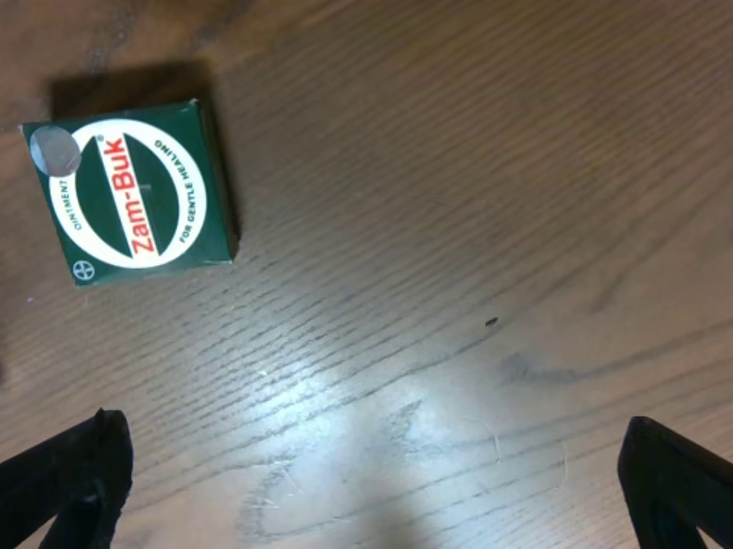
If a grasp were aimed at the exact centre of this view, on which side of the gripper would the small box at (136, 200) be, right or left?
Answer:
left
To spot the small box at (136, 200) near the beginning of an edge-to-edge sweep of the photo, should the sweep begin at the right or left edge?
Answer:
left
